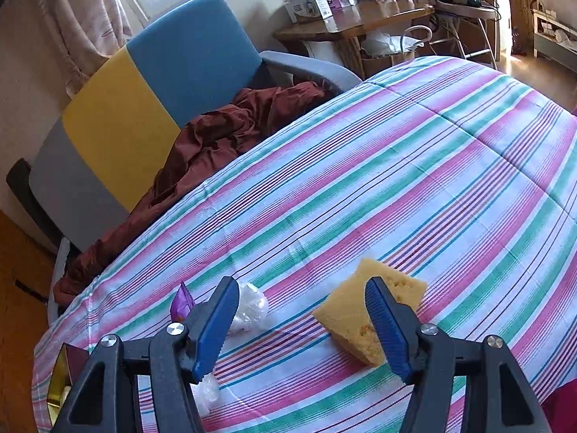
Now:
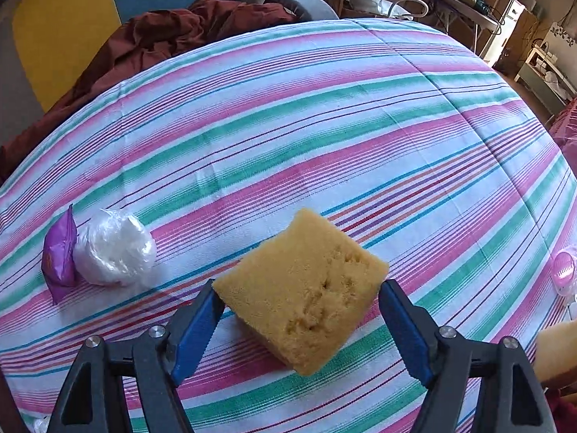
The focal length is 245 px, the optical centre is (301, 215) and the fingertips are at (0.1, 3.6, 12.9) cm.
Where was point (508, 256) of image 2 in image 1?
[537, 249]
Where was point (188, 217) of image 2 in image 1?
[288, 279]
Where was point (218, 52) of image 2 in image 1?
[277, 147]
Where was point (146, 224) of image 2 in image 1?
[259, 287]
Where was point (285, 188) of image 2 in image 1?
[352, 246]
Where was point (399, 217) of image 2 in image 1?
[436, 246]
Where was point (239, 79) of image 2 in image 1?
[301, 168]
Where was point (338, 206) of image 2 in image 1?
[391, 250]
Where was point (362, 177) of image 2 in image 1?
[405, 224]
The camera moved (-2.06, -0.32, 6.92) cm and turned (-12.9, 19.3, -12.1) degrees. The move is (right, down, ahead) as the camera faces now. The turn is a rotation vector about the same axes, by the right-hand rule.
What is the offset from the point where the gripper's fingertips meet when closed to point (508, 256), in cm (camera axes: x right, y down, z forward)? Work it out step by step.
Match in image 1: (537, 249)
Lens distortion: too large to triangulate
Depth ≈ 14.8 cm
Right of the camera ≈ 17.4 cm
Down from the camera ≈ 3.4 cm
From the fingertips = (right, down, depth) - fingertips = (17.4, 3.4, 14.8) - (0.1, 3.6, 12.9) = (17.3, -0.2, 1.9) cm
Between the fingers? no
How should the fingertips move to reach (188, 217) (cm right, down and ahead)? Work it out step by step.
Match in image 1: (288, 279)
Lens distortion: small
With the camera's turn undone = (288, 279) rotated by (12.9, -19.3, 12.1) degrees = (194, 212)
Shift in x = 194 - 188 = 6 px, too small to triangulate
Depth ≈ 15.3 cm
Right of the camera ≈ -7.6 cm
Down from the camera ≈ 0.1 cm
From the fingertips = (right, down, depth) - fingertips = (-7.6, 0.1, 15.3) - (0.1, 3.6, 12.9) = (-7.7, -3.5, 2.4) cm
Between the fingers? no
